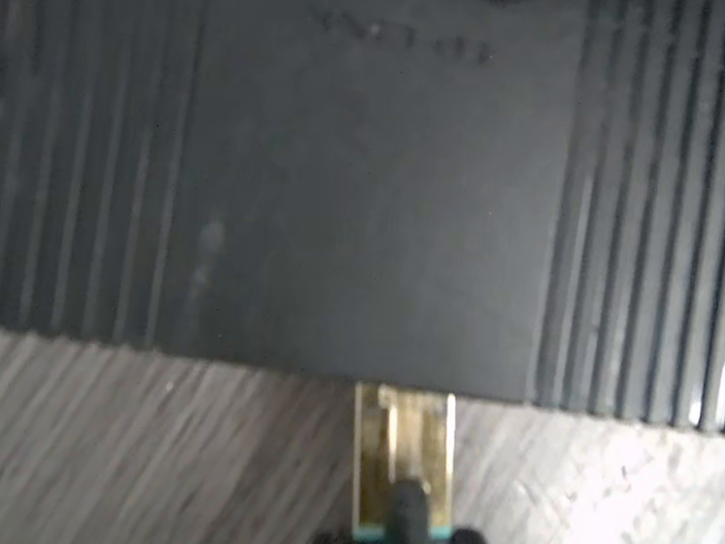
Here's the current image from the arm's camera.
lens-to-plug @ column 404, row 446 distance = 3in.
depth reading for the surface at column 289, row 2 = 3in.
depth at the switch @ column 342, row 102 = 3in.
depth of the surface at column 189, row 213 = 3in.
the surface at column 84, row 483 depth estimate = 4in.
